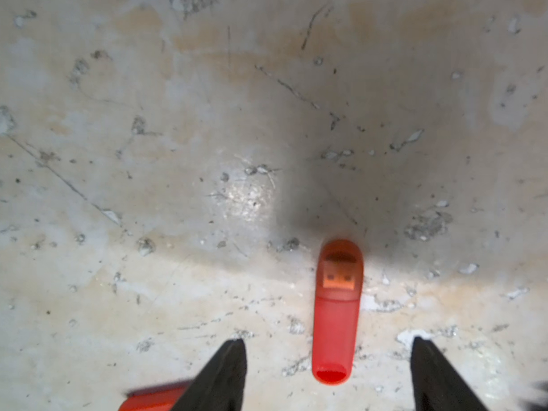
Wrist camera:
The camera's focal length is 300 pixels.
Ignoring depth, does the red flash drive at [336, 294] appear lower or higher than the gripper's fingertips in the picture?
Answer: higher
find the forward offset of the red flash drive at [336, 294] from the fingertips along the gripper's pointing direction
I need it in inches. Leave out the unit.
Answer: 0.7
